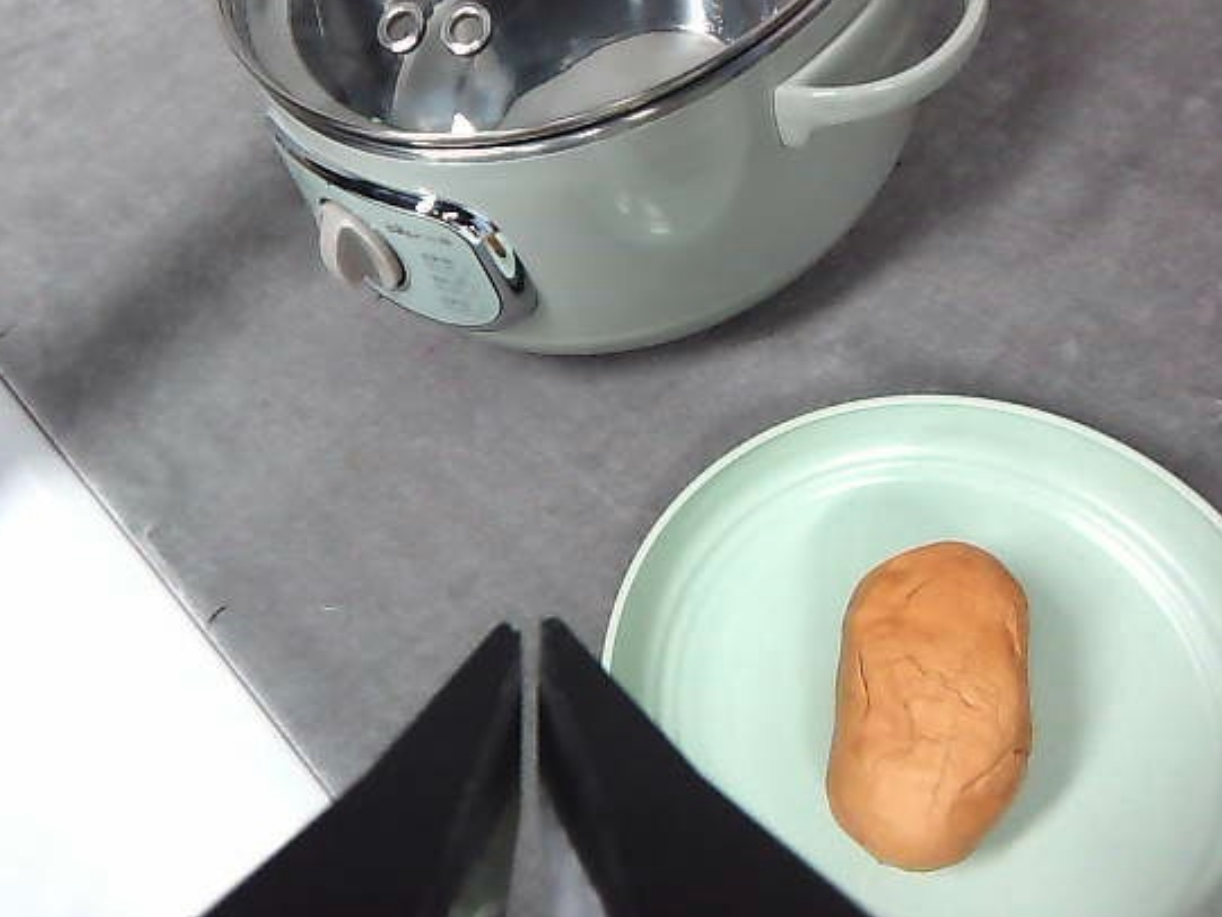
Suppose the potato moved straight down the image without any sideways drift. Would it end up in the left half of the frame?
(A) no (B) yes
(A) no
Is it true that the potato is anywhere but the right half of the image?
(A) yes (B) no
(B) no
